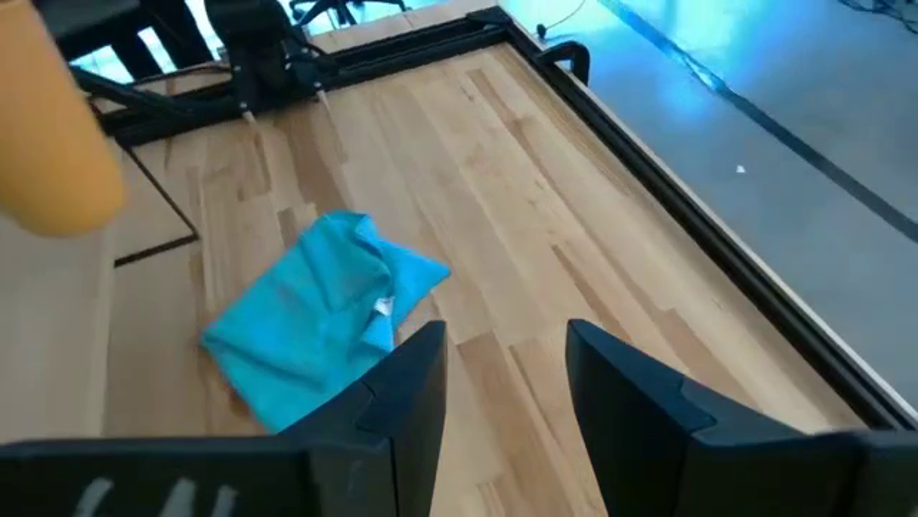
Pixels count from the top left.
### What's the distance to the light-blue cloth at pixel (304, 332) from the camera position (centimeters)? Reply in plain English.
The distance from the camera to the light-blue cloth is 44.1 cm.

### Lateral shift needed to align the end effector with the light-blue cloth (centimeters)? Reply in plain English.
The side-to-side move that centers the gripper on the light-blue cloth is 16.5 cm left.

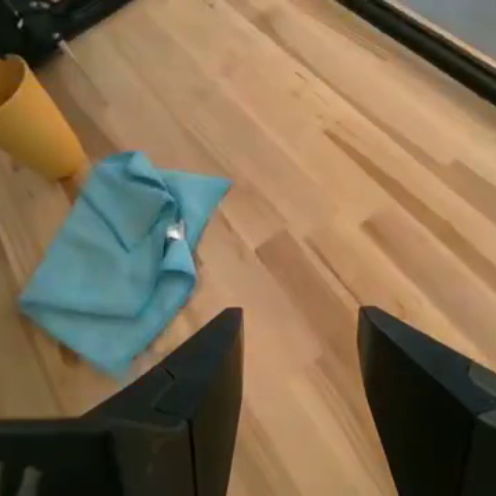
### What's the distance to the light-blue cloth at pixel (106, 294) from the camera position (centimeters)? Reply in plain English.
The distance from the camera to the light-blue cloth is 43.0 cm.

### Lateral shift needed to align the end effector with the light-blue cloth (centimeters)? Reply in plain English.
The side-to-side move that centers the gripper on the light-blue cloth is 16.1 cm left.

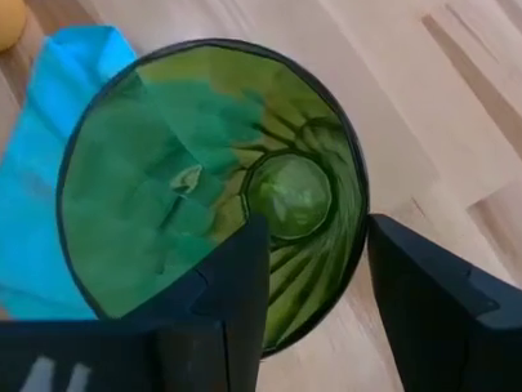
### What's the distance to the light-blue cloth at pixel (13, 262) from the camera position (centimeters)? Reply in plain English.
The distance from the camera to the light-blue cloth is 28.3 cm.

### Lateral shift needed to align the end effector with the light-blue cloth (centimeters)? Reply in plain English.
The side-to-side move that centers the gripper on the light-blue cloth is 19.4 cm left.

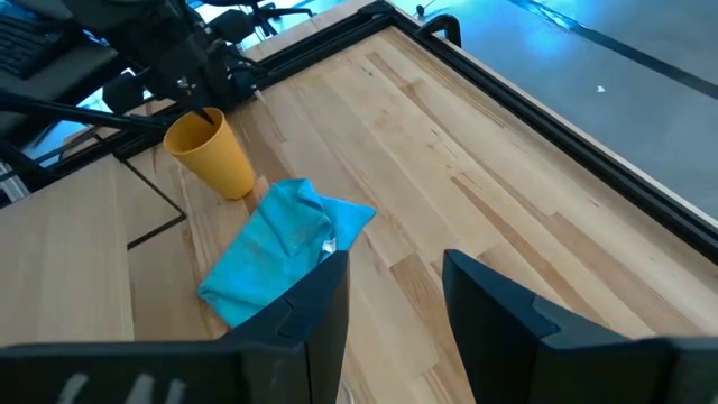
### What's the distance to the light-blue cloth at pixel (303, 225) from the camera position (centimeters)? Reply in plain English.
The distance from the camera to the light-blue cloth is 48.1 cm.

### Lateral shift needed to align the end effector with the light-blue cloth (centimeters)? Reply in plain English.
The side-to-side move that centers the gripper on the light-blue cloth is 9.3 cm left.

